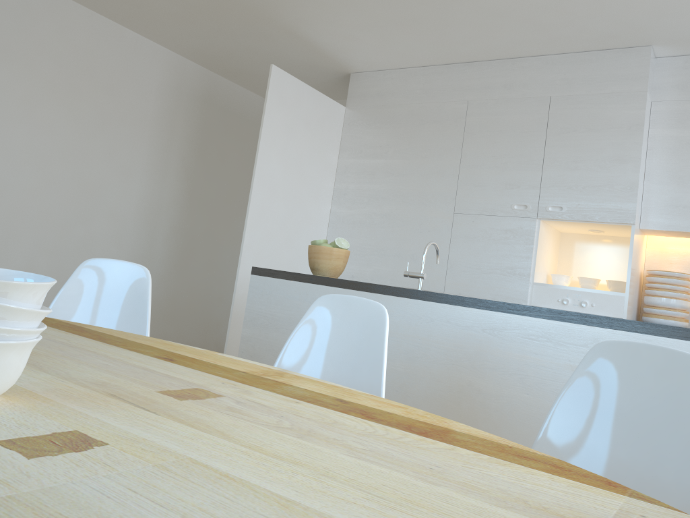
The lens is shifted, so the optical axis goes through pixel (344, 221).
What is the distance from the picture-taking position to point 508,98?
426cm

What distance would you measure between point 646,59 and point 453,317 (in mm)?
2529

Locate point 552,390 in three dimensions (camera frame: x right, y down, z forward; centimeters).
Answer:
(72, 59, 208)

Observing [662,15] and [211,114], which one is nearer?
[662,15]

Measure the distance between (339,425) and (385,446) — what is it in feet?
0.33

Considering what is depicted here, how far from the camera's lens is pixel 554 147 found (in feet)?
13.2

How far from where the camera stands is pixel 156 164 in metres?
5.13

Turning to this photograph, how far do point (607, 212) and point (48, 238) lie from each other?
3.89 meters

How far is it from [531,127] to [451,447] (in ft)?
11.9

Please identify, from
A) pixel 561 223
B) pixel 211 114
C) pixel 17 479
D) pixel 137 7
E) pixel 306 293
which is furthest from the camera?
pixel 211 114

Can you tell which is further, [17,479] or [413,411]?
[413,411]

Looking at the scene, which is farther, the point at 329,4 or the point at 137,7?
the point at 137,7

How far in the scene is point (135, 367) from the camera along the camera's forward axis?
3.61 feet

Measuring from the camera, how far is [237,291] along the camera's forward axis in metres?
4.11

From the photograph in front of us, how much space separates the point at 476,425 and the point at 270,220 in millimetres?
2495

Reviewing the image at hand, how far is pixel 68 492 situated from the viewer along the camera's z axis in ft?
1.66

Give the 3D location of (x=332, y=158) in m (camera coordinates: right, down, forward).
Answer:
(-0.10, -0.52, 4.94)

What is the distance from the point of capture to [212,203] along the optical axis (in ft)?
18.7

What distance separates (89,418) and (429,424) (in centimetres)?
52

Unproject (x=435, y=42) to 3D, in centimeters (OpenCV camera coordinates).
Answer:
(64, -126, 423)

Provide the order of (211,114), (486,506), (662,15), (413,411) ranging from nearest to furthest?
(486,506), (413,411), (662,15), (211,114)

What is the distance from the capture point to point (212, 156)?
18.5ft

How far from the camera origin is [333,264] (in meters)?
2.81
